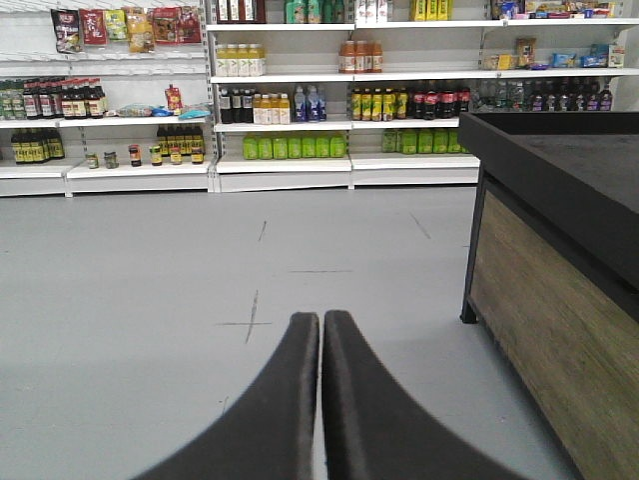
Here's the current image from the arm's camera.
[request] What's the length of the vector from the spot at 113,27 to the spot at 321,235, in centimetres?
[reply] 195.5 cm
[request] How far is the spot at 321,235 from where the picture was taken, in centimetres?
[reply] 256.8 cm
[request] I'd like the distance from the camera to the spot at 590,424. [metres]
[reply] 1.020 m
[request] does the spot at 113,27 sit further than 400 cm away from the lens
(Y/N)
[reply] N
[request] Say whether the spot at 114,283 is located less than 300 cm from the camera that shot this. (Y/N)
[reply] Y
